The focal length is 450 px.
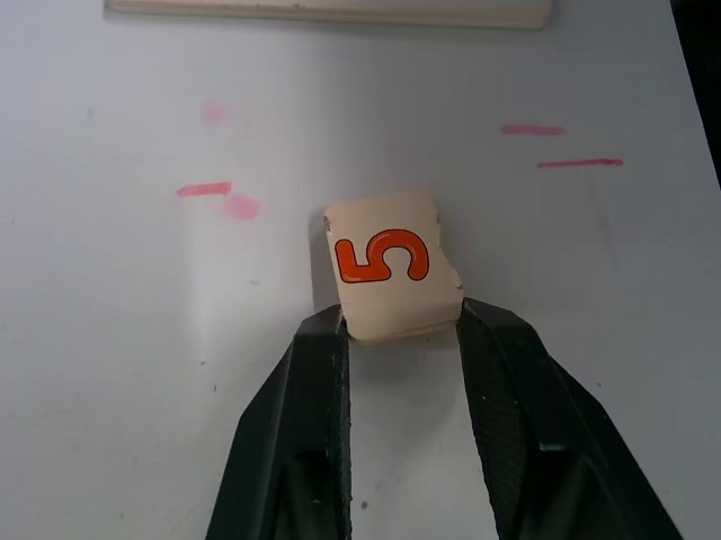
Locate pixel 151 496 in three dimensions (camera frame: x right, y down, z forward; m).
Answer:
(-0.047, 0.051, 0.098)

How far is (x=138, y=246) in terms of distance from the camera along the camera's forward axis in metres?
0.111

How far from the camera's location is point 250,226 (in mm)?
112

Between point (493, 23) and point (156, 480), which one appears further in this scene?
point (493, 23)

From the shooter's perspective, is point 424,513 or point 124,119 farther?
point 124,119

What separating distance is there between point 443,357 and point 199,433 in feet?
0.192

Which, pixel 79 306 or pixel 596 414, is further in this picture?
pixel 79 306

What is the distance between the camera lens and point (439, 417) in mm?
99

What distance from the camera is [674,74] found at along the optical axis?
0.121 m

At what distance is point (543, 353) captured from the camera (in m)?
0.071

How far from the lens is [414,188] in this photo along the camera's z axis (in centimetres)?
11.2

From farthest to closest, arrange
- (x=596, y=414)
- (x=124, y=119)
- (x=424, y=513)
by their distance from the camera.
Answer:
1. (x=124, y=119)
2. (x=424, y=513)
3. (x=596, y=414)

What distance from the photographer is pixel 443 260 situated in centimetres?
10.1

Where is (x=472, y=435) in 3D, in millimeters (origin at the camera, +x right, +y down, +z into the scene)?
(25, 37, 98)

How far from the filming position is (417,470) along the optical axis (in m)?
0.097

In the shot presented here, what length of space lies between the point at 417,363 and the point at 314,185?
0.169 ft

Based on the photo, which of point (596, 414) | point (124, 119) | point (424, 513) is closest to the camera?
point (596, 414)

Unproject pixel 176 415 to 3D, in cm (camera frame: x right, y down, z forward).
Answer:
(-4.2, 3.4, 10.2)

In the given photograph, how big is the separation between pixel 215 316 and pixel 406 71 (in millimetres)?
83

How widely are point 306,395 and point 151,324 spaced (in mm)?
59

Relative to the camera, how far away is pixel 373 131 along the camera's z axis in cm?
11.7

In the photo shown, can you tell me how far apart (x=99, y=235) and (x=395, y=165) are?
78mm

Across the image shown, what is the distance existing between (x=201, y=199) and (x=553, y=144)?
93mm
